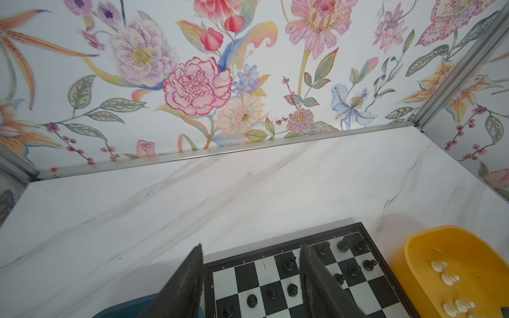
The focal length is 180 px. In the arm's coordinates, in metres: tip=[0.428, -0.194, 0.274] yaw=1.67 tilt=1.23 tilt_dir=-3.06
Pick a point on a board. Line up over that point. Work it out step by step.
Board: pixel (242, 275)
Spot straight below the gripper: (243, 310)
Offset right in the image ≈ -0.002 m
Offset up in the image ≈ 0.042 m
Image right, in the arm's axes = (cos(yaw), sin(yaw)) = (cos(1.67), sin(1.67)) = (-0.099, 0.995)
Image up, in the arm's axes = (-sin(yaw), cos(yaw)) = (-0.995, -0.099)
Move = offset right × image right + offset up × image up = -0.002 × (-0.099, 0.995) + 0.042 × (-0.995, -0.099) = (-0.042, -0.006) m
Target = tip + move = (0.428, -0.194) + (-0.042, -0.006) = (0.386, -0.200) m
Distance to move = √((-0.042)² + (-0.006)²) = 0.042 m
Lined up before the move (within 0.02 m)? 0.042 ≥ 0.02, so no
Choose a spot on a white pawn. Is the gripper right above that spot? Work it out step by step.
White pawn: pixel (448, 278)
Spot straight below the gripper: (243, 310)
Offset right in the image ≈ 0.361 m
Offset up in the image ≈ 0.039 m
Image right, in the arm's axes = (cos(yaw), sin(yaw)) = (cos(1.67), sin(1.67)) = (-0.099, 0.995)
Image up, in the arm's axes = (-sin(yaw), cos(yaw)) = (-0.995, -0.099)
Move = offset right × image right + offset up × image up = 0.361 × (-0.099, 0.995) + 0.039 × (-0.995, -0.099) = (-0.075, 0.355) m
Target = tip + move = (0.428, -0.194) + (-0.075, 0.355) = (0.353, 0.161) m
Distance to move = √((-0.075)² + 0.355²) = 0.363 m
Lined up (within 0.02 m)? 0.363 ≥ 0.02, so no
